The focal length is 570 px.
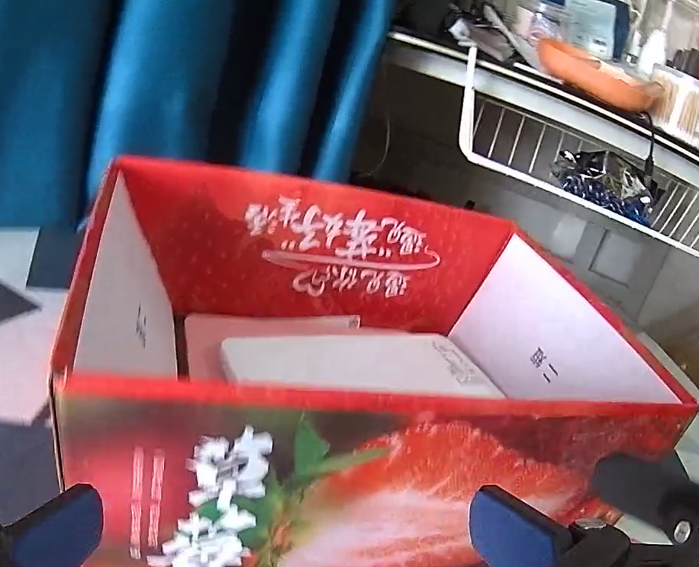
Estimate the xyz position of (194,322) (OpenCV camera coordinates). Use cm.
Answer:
(-10.7, 2.6, 38.6)

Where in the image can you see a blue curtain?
(142, 17)

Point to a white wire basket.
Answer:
[599,176]

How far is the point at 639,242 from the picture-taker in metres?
1.14

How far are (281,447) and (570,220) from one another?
3.640ft

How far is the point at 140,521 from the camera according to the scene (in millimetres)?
190

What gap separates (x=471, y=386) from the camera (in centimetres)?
37.3

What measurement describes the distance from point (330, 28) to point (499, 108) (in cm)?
34.0

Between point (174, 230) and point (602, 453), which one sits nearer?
point (602, 453)

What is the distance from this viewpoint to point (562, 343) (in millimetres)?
364

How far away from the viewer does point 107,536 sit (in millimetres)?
190

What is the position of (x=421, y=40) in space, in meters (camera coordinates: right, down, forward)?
(0.075, -0.242, 0.528)

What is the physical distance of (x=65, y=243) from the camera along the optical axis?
19.10 inches

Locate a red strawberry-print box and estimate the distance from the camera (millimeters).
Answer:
(370, 450), 199 millimeters

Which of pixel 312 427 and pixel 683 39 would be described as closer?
pixel 312 427

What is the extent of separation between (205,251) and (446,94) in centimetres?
83.7

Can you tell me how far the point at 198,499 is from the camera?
0.627 ft

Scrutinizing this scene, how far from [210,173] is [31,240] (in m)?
0.24

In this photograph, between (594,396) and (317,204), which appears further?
(317,204)

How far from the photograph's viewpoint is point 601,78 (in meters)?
0.53
